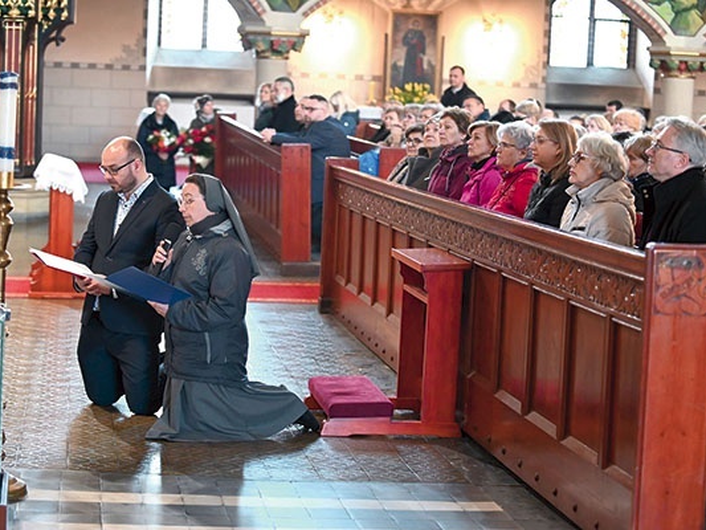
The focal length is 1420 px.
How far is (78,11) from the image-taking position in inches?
858

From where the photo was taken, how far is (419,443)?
621 centimetres

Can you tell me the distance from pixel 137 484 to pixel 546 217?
2156 mm

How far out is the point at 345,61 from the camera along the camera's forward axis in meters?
23.3

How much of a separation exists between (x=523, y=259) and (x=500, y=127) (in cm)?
169

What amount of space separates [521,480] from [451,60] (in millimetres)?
18315

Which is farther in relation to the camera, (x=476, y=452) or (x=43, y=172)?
(x=43, y=172)

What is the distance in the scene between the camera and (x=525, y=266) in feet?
18.7

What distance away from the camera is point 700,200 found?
5145 mm

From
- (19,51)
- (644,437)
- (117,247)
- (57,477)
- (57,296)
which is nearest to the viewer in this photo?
(644,437)

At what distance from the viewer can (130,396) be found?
6447 millimetres

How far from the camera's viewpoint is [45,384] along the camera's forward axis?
22.9ft

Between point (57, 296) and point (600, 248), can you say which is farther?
point (57, 296)

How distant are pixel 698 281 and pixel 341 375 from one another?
11.0 feet

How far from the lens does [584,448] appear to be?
503 centimetres

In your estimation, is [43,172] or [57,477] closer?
[57,477]

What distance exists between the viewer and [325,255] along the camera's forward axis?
379 inches

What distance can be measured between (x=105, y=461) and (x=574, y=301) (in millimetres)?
1969

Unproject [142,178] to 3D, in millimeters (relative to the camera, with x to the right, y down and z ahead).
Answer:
(-957, -394, 6440)

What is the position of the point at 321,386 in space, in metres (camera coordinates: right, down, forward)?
(-0.15, 0.57, 6.63)

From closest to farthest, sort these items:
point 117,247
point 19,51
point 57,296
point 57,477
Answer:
point 57,477
point 117,247
point 57,296
point 19,51

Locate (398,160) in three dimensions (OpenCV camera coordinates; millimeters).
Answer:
(329, -759, 10363)

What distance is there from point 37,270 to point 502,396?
466 centimetres
